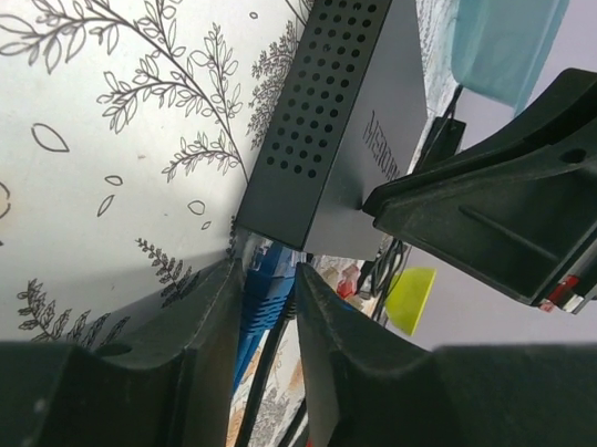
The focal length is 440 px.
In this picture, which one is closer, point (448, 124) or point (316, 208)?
point (316, 208)

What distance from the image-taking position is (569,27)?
2.210ft

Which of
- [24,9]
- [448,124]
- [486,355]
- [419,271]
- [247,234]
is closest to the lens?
[486,355]

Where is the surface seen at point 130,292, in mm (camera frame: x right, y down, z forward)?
(-41, 17, 104)

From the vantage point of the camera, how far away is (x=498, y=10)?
1.272ft

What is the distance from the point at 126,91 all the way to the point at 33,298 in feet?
0.14

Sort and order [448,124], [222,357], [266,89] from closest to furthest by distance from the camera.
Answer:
[222,357], [266,89], [448,124]

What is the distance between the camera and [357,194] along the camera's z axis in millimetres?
175

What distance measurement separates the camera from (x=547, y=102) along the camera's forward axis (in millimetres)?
206

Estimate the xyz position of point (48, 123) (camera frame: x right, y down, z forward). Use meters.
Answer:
(-0.042, -0.017, 0.069)

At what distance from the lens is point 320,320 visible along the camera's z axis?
3.60 inches

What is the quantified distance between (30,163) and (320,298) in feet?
0.22

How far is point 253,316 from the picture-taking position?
0.15 meters

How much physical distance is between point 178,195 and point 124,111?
0.099 ft

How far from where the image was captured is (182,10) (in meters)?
0.09

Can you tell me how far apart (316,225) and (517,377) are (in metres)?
0.10

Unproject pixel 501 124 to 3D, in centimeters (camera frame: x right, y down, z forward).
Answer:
(32.3, -15.9, 71.0)

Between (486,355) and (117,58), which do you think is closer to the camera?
(486,355)

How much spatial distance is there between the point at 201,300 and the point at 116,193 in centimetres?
3.1

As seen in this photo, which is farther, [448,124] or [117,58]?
[448,124]

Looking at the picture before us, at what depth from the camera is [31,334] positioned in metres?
0.08

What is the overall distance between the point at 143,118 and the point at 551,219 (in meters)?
0.17

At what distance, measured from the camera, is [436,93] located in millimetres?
462
